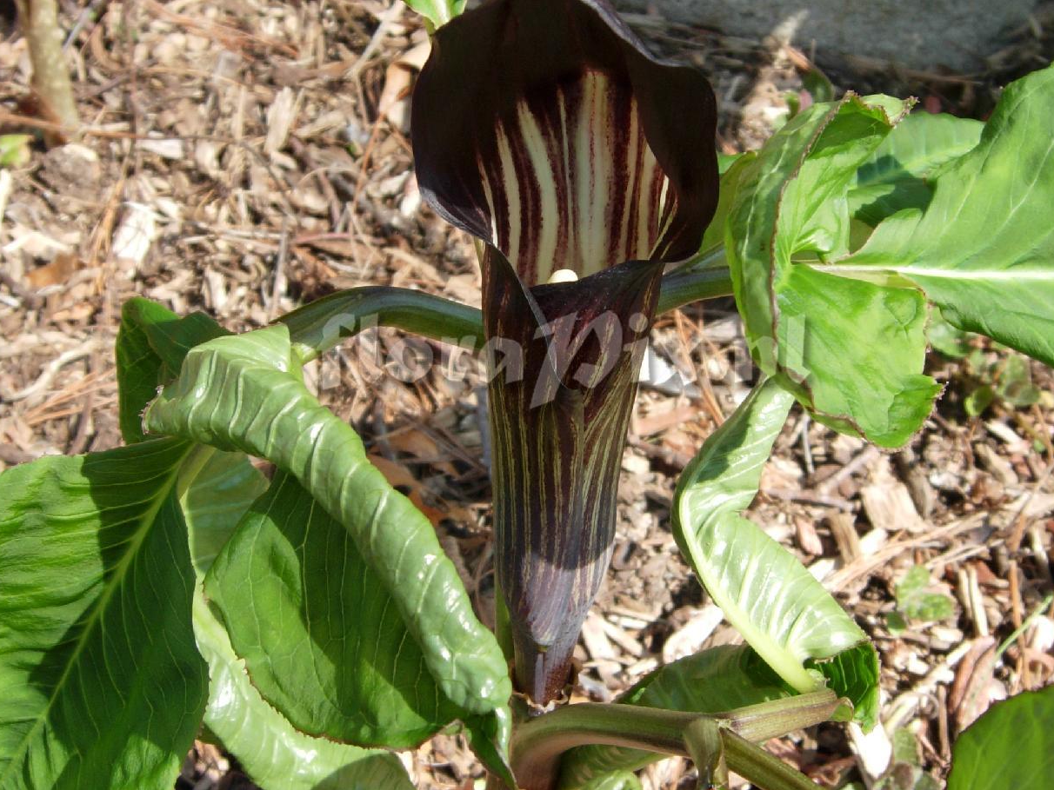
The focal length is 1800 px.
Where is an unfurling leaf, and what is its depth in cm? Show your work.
Location: (357, 503)
Endpoints: (204, 343), (507, 722)
Span in the image = √((507 − 204)² + (722 − 343)²) = 485 px
True span ≈ 8.1 cm
Distance = focal length × true span / span in the image = 1800 × 8.1 / 485 = 30.1 cm
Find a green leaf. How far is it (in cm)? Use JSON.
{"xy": [10, 694], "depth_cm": 35.2}
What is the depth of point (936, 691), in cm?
51.0
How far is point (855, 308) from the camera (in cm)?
32.1
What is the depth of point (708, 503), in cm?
36.7
